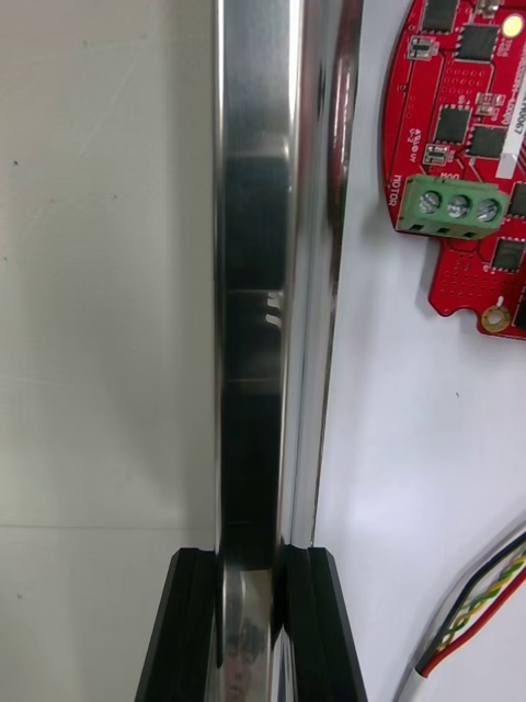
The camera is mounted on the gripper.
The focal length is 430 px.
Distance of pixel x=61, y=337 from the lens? 3.9 in
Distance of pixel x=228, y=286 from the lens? 2.6 in
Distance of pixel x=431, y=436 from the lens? 4.2 in
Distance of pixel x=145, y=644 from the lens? 5.3 in
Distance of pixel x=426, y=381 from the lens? 4.0 in
